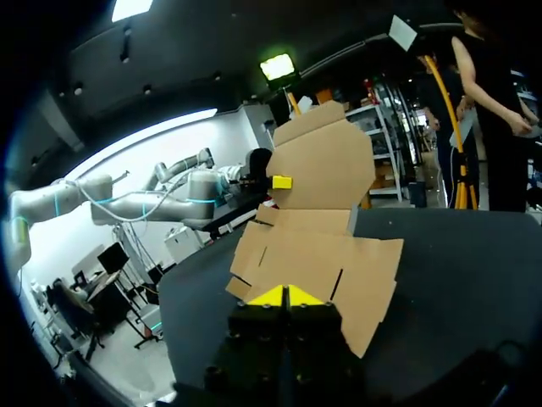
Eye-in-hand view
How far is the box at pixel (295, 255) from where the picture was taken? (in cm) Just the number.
29
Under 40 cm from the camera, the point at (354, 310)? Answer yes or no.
Yes.
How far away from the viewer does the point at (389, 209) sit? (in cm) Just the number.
49
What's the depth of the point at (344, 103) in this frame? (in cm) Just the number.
206
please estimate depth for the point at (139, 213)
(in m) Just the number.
0.42
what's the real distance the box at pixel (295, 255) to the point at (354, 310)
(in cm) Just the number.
14
